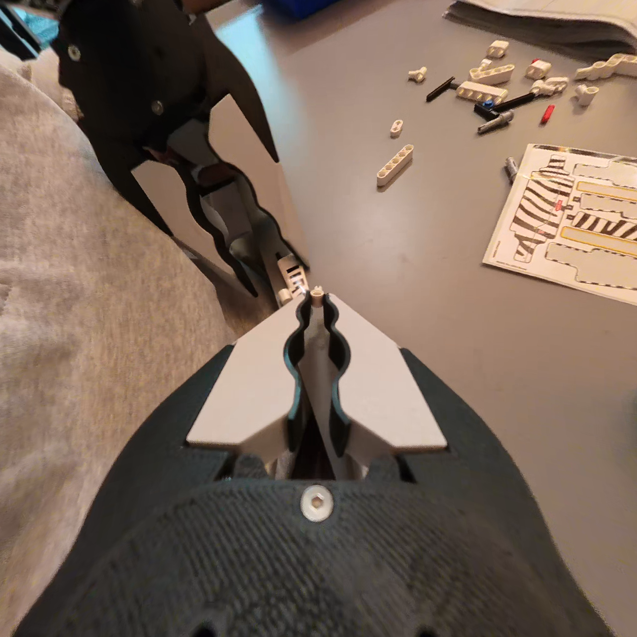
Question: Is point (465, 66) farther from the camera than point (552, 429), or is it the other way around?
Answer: Point (465, 66) sits farther back.

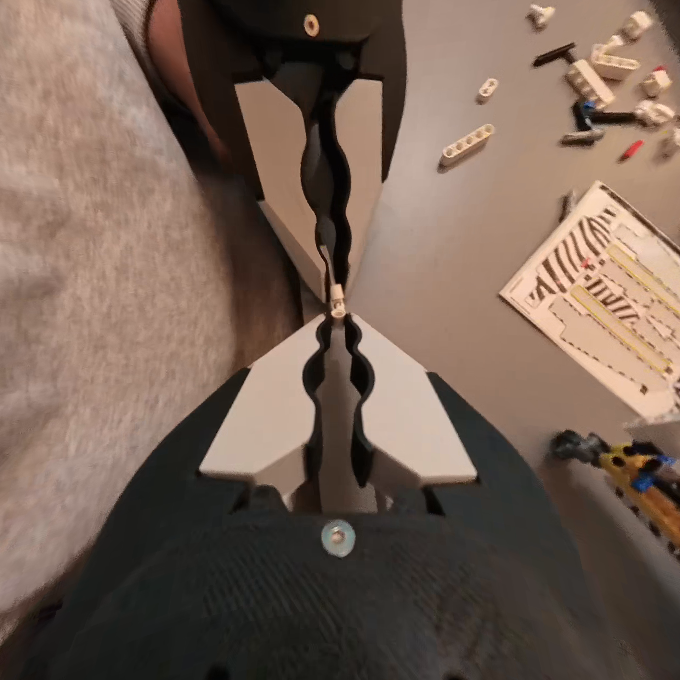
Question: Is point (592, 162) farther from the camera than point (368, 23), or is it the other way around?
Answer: Point (592, 162) sits farther back.

